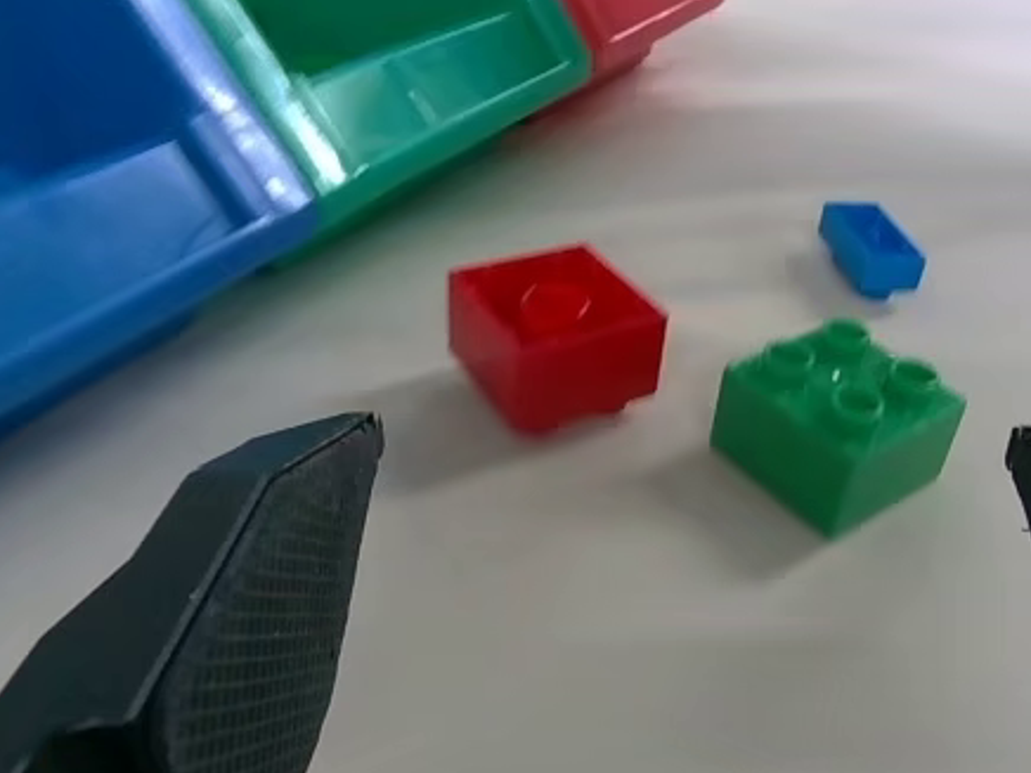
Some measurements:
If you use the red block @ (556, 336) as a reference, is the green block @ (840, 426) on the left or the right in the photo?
right
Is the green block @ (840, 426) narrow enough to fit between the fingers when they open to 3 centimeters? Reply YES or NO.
NO
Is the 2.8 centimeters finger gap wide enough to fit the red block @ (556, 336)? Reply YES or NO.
NO
